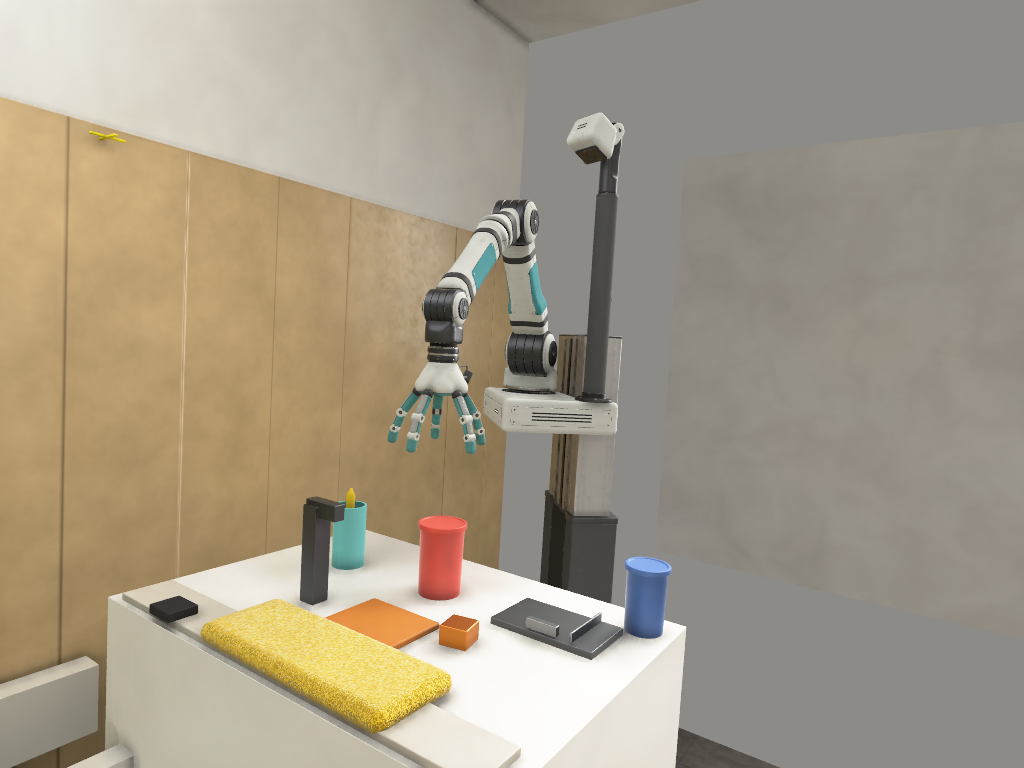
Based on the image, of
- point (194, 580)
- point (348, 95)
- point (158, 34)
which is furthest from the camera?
point (348, 95)

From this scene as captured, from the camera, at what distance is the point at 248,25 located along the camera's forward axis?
5.339 ft

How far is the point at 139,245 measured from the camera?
57.20 inches

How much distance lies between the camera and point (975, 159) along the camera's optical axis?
3.351 metres

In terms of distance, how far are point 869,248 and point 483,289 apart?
95.39 inches

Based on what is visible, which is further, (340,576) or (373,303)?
(373,303)

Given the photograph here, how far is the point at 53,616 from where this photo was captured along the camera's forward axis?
1.374m

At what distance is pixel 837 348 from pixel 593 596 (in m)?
2.773

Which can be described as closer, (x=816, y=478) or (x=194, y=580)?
(x=194, y=580)

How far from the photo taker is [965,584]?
3410 mm

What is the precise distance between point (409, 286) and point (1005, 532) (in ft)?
10.729

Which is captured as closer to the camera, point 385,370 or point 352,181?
point 352,181

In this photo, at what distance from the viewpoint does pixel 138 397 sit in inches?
58.24

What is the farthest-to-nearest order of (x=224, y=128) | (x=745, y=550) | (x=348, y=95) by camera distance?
1. (x=745, y=550)
2. (x=348, y=95)
3. (x=224, y=128)

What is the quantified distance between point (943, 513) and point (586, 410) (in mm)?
2942

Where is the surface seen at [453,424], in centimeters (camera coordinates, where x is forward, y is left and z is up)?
(243.2, 22.0, -15.2)

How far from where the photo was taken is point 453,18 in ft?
7.375

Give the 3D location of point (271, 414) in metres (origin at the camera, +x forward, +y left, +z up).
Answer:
(1.774, 0.659, -0.084)

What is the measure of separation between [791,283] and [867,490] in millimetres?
1265

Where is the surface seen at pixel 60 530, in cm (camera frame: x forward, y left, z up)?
(137.1, 95.6, -31.0)

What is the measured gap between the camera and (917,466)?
138.62 inches

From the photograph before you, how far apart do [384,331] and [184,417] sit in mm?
697

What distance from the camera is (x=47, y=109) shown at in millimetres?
1292
